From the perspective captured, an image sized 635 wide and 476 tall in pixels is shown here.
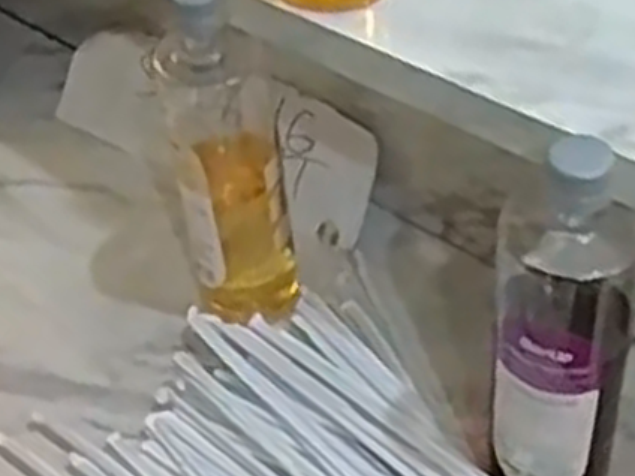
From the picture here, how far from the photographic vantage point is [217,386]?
30.38 inches

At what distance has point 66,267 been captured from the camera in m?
0.857

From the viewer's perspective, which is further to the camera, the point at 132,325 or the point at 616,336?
the point at 132,325

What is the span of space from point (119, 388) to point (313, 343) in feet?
0.445

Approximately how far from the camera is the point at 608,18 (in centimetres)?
62.1

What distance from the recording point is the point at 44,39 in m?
1.088

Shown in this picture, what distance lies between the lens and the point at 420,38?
62.4 centimetres

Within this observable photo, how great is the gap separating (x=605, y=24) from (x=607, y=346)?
16.8 centimetres

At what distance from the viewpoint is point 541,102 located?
22.63 inches

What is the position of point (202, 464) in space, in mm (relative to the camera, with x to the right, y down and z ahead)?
(-73, 144, 738)

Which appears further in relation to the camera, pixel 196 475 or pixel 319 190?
pixel 319 190

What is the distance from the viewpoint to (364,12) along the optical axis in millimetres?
645

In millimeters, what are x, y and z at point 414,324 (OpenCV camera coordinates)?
(67, 59, 814)

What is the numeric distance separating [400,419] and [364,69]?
0.232 m

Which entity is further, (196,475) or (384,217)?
(384,217)

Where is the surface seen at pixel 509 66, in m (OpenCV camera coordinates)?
(0.099, -0.088, 0.598)

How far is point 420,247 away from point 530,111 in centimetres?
30.4

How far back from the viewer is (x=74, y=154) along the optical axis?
97.4cm

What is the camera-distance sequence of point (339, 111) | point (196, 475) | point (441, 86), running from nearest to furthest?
point (441, 86) → point (196, 475) → point (339, 111)

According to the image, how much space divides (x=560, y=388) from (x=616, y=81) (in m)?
0.159

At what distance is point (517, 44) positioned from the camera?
610mm

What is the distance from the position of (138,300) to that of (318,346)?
6.00 inches

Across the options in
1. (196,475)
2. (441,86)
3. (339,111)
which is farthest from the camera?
(339,111)
